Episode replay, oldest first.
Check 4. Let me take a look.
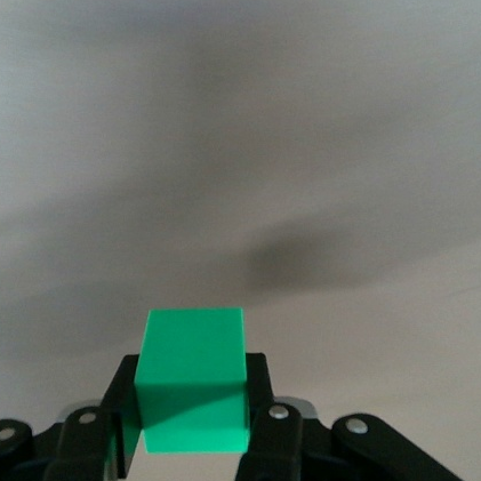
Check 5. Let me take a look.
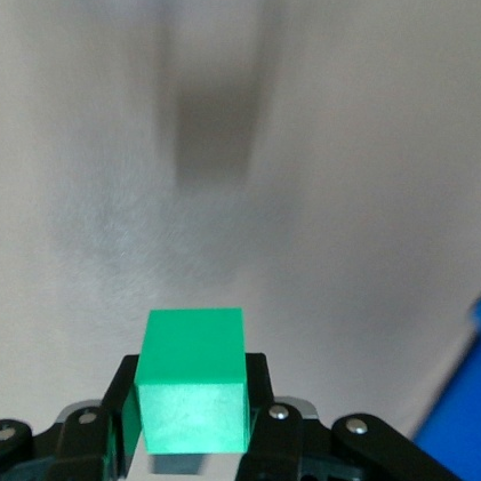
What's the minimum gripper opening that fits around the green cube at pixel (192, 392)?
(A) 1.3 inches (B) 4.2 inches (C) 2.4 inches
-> A
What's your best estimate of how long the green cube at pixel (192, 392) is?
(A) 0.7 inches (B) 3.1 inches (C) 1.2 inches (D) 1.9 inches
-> D
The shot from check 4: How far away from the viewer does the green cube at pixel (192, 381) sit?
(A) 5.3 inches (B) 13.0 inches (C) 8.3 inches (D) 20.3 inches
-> A
